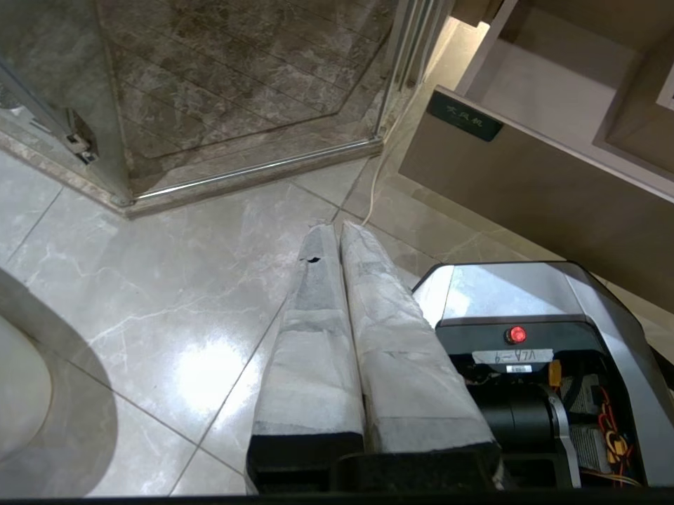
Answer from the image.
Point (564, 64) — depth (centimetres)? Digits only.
79.8
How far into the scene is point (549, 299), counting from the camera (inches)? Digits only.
27.8
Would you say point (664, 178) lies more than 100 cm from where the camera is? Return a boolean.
false
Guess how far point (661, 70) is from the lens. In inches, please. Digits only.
27.7
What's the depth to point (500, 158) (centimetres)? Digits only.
61.5
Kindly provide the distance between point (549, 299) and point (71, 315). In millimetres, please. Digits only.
824
